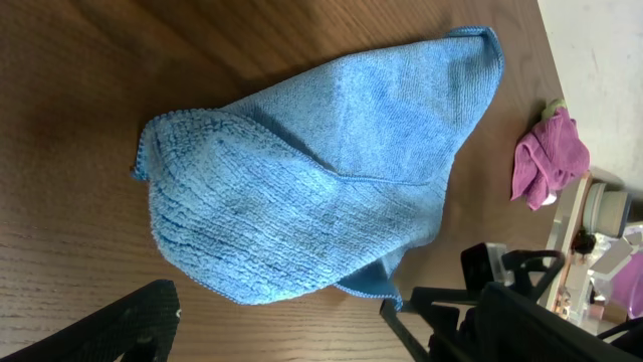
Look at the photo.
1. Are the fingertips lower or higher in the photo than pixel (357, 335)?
higher
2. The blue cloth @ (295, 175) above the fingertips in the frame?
yes
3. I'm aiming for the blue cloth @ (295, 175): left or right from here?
left
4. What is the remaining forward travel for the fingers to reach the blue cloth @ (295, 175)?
0.11 m
